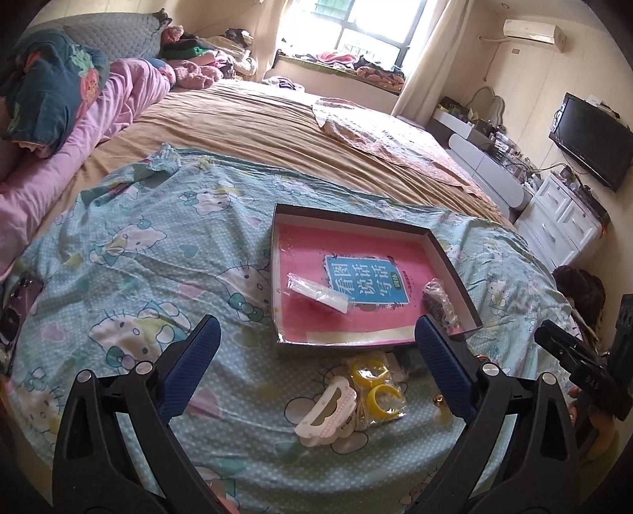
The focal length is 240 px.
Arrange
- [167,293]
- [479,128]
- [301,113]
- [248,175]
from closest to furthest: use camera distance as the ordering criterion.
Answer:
1. [167,293]
2. [248,175]
3. [301,113]
4. [479,128]

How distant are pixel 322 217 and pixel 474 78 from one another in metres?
3.178

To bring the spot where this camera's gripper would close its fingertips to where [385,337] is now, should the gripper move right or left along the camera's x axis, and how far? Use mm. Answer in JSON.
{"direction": "right", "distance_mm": 88}

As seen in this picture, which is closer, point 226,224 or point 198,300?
point 198,300

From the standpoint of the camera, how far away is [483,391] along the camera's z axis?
0.056m

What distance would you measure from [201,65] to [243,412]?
6.523 ft

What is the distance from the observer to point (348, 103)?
1.446 meters

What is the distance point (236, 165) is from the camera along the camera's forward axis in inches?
19.39

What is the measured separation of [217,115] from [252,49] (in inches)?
69.97

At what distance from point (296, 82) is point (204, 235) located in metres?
2.683

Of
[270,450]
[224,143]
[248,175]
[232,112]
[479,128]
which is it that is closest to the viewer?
[270,450]

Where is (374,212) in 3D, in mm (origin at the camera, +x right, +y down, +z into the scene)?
(123, -84, 499)

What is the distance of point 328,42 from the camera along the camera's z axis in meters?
2.298

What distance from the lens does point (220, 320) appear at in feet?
0.801

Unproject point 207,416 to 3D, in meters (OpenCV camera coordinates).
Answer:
(-0.098, 0.147, 0.166)

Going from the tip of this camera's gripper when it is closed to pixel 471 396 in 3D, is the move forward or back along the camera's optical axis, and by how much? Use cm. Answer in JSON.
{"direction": "back", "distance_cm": 7.3}

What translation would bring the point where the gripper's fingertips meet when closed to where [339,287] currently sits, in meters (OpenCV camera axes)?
(0.031, 0.012, 0.194)

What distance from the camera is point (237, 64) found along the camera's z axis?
1.568 m

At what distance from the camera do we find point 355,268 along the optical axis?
35.8 centimetres

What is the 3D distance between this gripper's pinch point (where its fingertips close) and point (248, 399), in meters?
0.136

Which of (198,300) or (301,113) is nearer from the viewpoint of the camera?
(198,300)

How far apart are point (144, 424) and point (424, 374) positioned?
0.306 m

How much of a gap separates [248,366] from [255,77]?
2430 mm

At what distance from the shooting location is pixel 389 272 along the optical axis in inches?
14.61

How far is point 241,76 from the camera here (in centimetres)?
172.3

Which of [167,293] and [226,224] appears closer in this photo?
[167,293]

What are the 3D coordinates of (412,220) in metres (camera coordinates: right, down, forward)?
(0.216, -0.072, 0.517)
